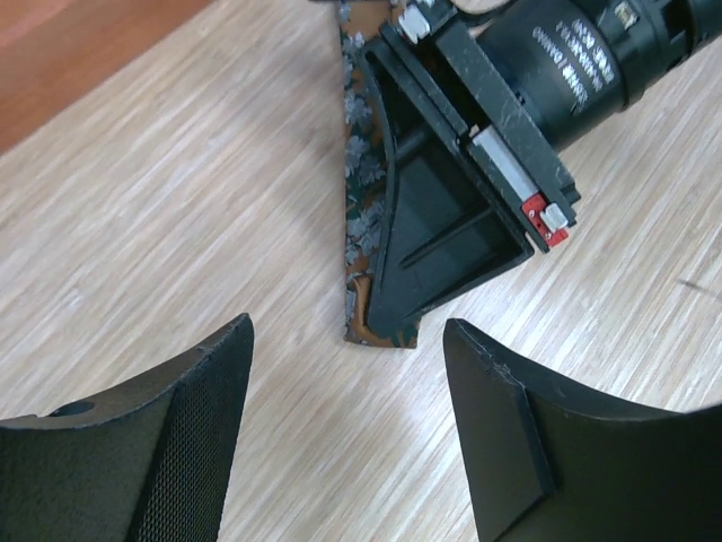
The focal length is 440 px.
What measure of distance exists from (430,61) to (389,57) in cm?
1.4

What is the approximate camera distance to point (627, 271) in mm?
245

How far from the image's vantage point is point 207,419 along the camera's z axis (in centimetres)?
10.2

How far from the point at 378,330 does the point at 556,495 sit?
135mm

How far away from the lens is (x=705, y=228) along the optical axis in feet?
0.83

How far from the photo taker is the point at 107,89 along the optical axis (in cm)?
24.4

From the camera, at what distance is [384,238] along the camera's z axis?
186 mm

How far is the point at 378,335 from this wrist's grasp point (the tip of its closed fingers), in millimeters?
57

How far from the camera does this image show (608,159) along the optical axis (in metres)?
0.26

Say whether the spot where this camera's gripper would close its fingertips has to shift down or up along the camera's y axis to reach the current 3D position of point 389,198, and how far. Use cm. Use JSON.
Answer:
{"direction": "up", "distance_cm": 4.8}

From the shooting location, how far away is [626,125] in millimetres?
266

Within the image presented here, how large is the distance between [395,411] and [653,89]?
0.830 ft

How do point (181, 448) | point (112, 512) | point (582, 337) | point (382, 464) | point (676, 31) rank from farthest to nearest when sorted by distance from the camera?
point (582, 337) → point (382, 464) → point (676, 31) → point (181, 448) → point (112, 512)

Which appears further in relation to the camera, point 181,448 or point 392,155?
point 392,155

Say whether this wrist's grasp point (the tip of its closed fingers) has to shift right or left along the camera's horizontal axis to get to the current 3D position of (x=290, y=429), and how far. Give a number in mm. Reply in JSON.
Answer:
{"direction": "left", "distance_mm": 31}

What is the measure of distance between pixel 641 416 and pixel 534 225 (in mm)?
100

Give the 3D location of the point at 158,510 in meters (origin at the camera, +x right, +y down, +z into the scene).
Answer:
(-0.036, 0.042, 0.077)

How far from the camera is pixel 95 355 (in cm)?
21.4

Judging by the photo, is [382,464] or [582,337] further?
[582,337]

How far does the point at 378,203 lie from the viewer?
22.7cm

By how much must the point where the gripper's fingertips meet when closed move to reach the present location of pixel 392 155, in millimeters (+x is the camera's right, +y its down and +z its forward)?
(15, -63, 18)

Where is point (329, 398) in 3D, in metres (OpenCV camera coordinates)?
(-0.016, 0.061, 0.218)

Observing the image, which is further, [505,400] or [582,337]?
[582,337]

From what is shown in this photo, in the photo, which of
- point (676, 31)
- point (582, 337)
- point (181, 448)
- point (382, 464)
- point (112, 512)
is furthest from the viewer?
point (582, 337)

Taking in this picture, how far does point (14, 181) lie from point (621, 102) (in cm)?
28.4

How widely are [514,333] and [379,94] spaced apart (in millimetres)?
142

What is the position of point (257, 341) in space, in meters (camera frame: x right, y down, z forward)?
(-0.052, 0.034, 0.221)
